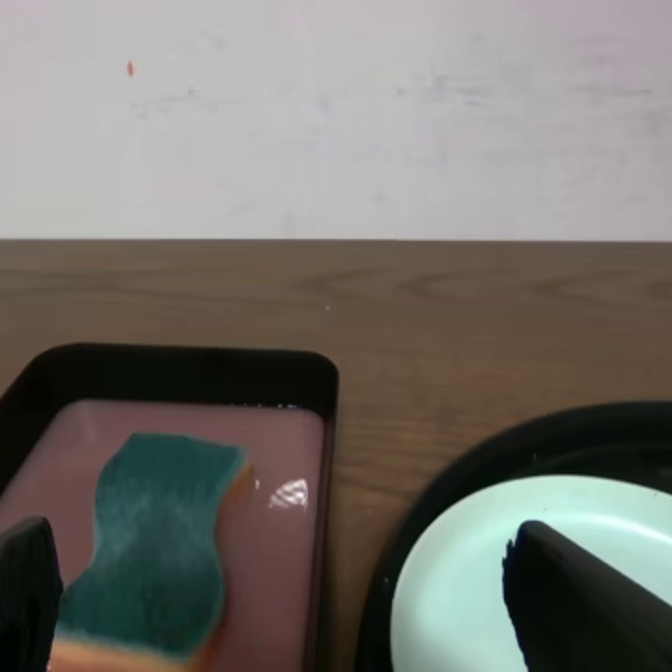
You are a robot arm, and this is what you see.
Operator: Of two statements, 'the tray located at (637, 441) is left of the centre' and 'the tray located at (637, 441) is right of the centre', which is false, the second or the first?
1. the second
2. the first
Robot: 2
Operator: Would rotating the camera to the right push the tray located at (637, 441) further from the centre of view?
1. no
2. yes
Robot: 1
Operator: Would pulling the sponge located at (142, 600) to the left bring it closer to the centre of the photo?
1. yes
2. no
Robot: 2
